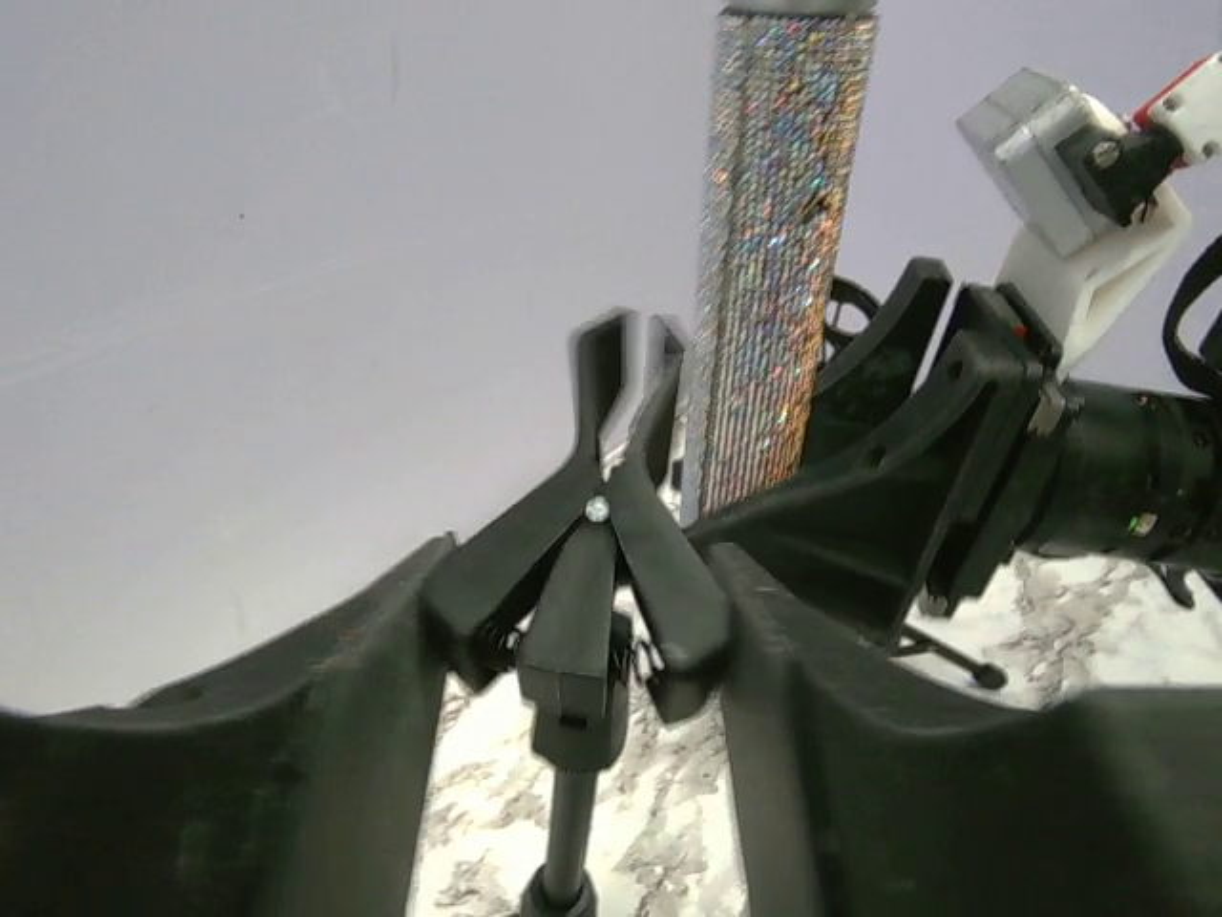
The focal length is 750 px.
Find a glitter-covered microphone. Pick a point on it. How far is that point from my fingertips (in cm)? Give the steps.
Where the fingertips would meet: at (584, 562), depth ≈ 14.9 cm
Glitter-covered microphone: at (791, 58), depth ≈ 16.6 cm
Forward = object depth − fingertip depth = 16.6 − 14.9 = 1.7 cm
Right of the fingertips ≈ 4.6 cm
Down from the fingertips ≈ -11.0 cm
Total distance = √(forward² + right² + down²) = √(1.7² + 4.6² + (-11.0)²) = 12.0 cm
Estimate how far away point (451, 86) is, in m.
0.381
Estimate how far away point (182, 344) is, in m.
0.320
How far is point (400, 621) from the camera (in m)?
0.108
